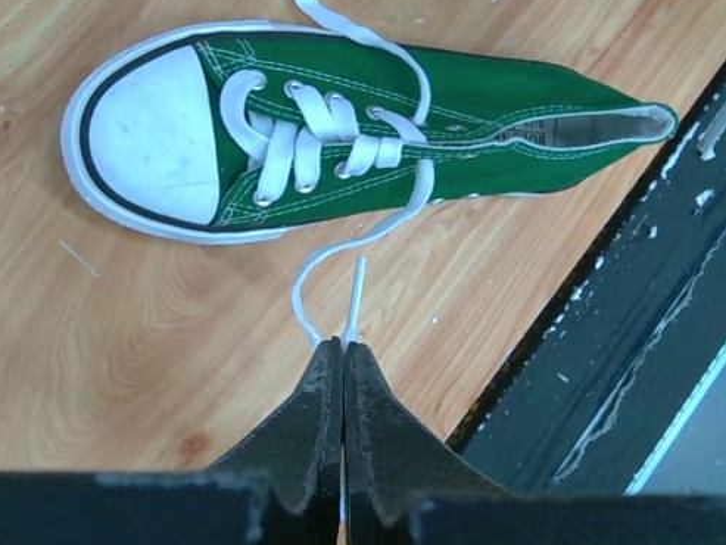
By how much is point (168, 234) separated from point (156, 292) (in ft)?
0.13

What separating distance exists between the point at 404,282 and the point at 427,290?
15 mm

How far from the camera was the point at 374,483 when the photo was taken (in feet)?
0.24

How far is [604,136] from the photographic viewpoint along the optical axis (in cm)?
29.2

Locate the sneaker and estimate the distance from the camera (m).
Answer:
(482, 106), 0.287 m

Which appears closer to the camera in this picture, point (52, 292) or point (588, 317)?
point (52, 292)

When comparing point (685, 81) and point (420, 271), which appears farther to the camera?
point (685, 81)

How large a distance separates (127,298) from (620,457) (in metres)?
0.31

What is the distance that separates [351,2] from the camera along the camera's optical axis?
1.009 ft

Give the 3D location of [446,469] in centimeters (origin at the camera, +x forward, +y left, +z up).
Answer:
(7.9, -1.0, -2.5)

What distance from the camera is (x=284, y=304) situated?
1.034ft

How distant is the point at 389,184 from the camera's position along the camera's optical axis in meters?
0.27

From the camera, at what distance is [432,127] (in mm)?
271

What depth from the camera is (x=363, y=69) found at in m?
0.28

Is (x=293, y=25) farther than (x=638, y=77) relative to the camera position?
No

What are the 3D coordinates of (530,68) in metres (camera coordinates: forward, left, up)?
(0.303, -0.079, 0.096)

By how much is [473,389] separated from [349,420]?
0.27 metres

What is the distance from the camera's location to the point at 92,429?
290 millimetres
